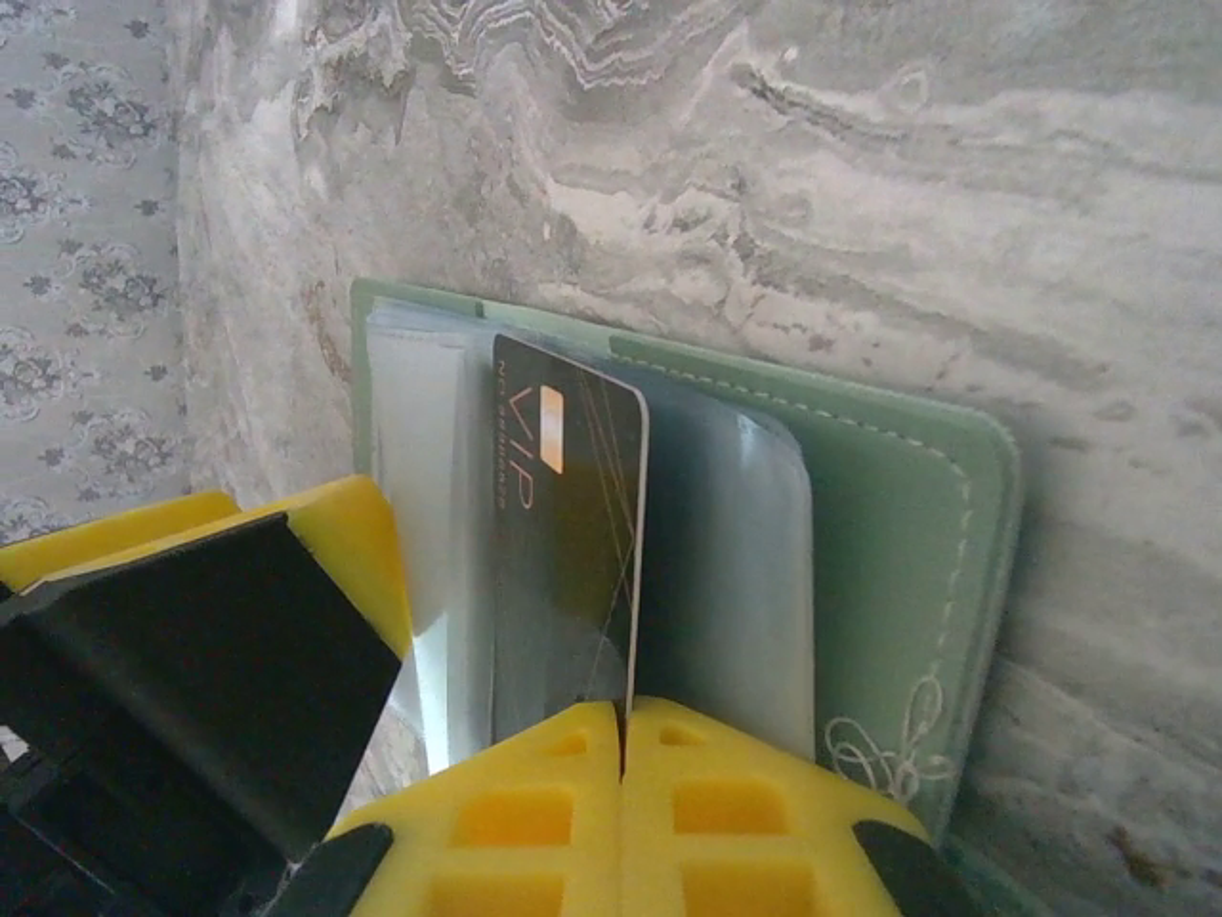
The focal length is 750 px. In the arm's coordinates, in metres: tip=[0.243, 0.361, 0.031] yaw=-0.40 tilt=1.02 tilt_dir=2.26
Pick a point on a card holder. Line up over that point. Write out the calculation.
Card holder: pixel (898, 516)
Where the gripper would land: (707, 716)
Error right in the picture ≈ 0.032 m
Error up in the picture ≈ 0.030 m
Picture right, in the arm's axes = (cos(yaw), sin(yaw)) = (cos(-0.40), sin(-0.40)) = (0.921, -0.389)
Picture up, in the arm's axes = (-sin(yaw), cos(yaw)) = (0.389, 0.921)
Move = error right × picture right + error up × picture up = 0.032 × (0.921, -0.389) + 0.030 × (0.389, 0.921) = (0.041, 0.015) m
New position = tip + move = (0.243, 0.361) + (0.041, 0.015) = (0.284, 0.376) m
Length of the move = √(0.041² + 0.015²) = 0.044 m
Lined up before the move (within 0.02 m)? 0.044 ≥ 0.02, so no
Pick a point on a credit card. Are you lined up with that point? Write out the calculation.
Credit card: pixel (562, 554)
Where the gripper would land: (707, 716)
Error right in the picture ≈ -0.014 m
Error up in the picture ≈ 0.021 m
Picture right, in the arm's axes = (cos(yaw), sin(yaw)) = (cos(-0.40), sin(-0.40)) = (0.921, -0.389)
Picture up, in the arm's axes = (-sin(yaw), cos(yaw)) = (0.389, 0.921)
Move = error right × picture right + error up × picture up = -0.014 × (0.921, -0.389) + 0.021 × (0.389, 0.921) = (-0.005, 0.025) m
New position = tip + move = (0.243, 0.361) + (-0.005, 0.025) = (0.238, 0.386) m
Length of the move = √((-0.005)² + 0.025²) = 0.025 m
Lined up (within 0.02 m)? 0.025 ≥ 0.02, so no
